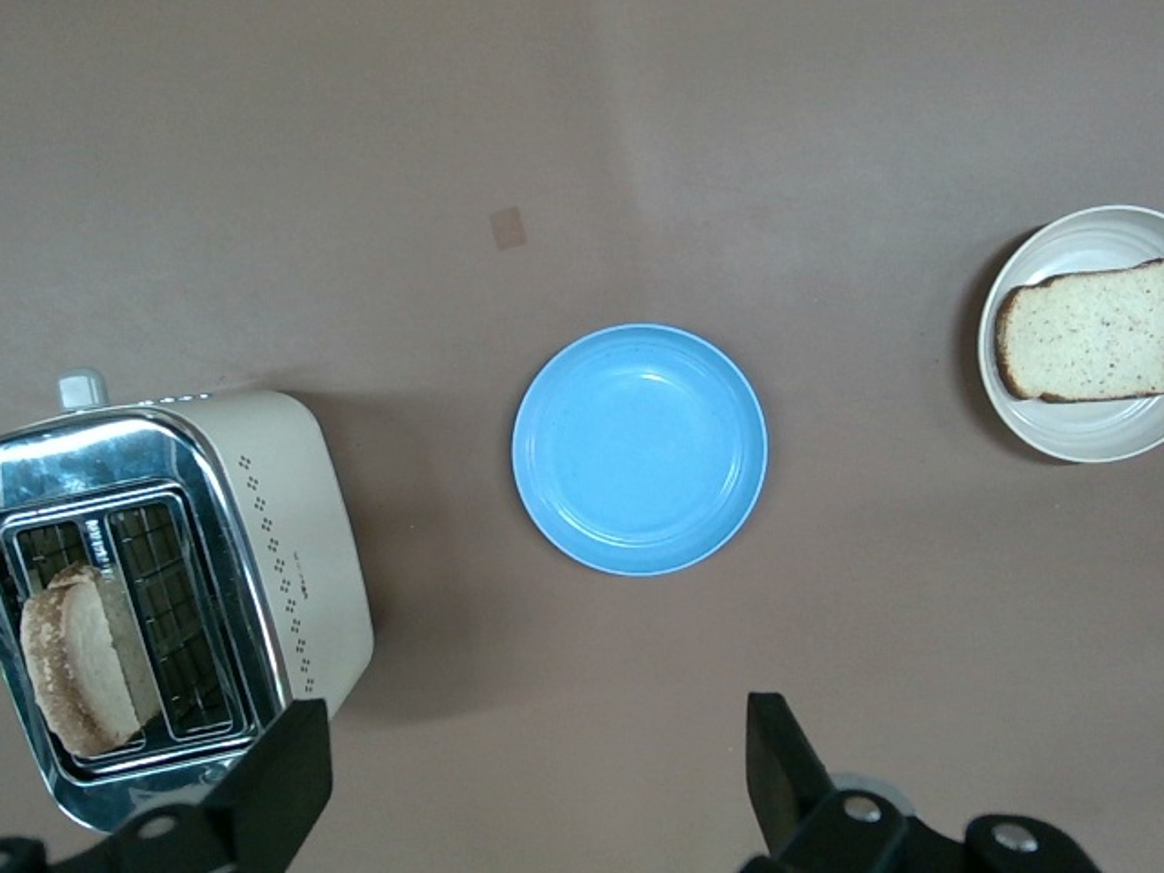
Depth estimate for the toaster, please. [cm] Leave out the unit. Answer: 38.9
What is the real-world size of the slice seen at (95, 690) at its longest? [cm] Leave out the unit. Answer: 9.9
